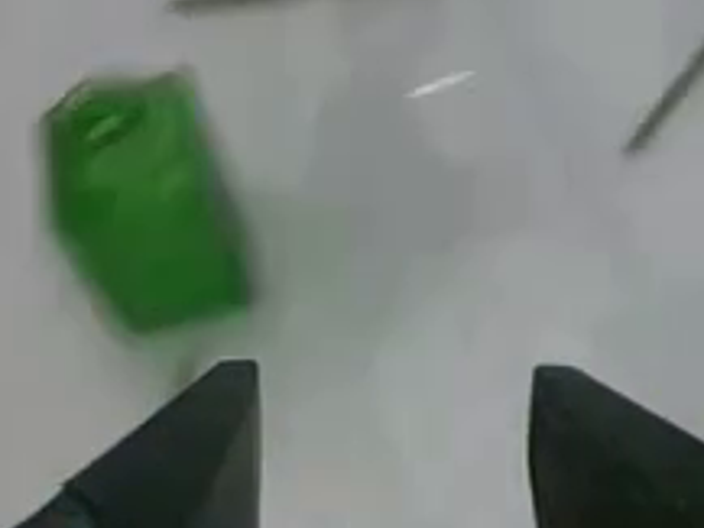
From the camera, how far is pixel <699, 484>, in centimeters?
Around 7.9 centimeters.
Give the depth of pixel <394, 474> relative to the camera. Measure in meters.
Around 0.328 meters.
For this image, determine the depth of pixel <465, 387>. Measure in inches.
Around 13.4 inches.
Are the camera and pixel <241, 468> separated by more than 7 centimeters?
Yes.
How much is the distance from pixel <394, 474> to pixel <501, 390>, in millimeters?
Around 43 millimeters.
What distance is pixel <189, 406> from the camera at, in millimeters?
Around 91 millimeters.
